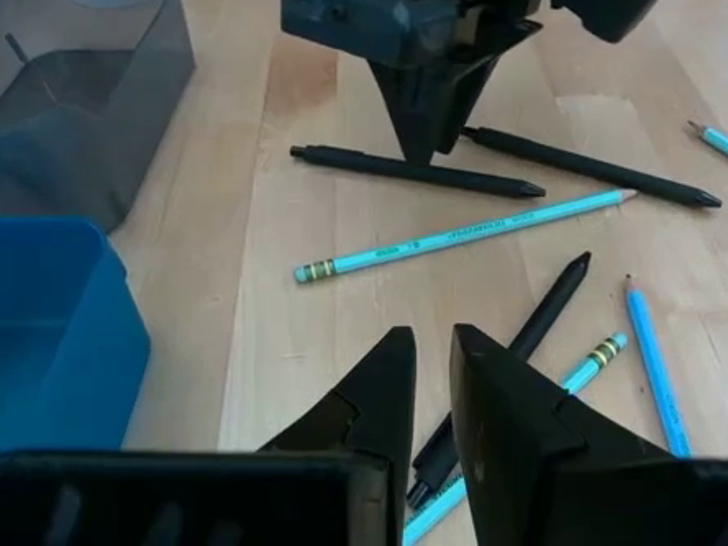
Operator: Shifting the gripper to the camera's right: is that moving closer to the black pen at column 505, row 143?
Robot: Yes.
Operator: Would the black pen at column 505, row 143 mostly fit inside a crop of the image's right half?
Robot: Yes.
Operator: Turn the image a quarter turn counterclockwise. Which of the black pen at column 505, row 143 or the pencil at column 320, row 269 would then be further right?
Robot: The pencil.
